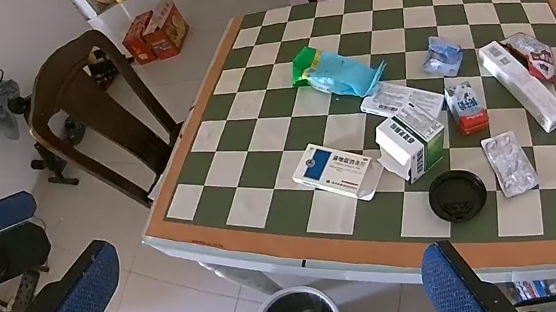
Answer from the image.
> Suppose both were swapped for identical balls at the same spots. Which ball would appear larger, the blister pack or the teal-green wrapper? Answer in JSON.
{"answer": "the blister pack"}
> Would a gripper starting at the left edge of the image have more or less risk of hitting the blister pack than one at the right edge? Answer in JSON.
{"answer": "less"}
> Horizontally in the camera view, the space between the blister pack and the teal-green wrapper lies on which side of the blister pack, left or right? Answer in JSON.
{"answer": "left"}
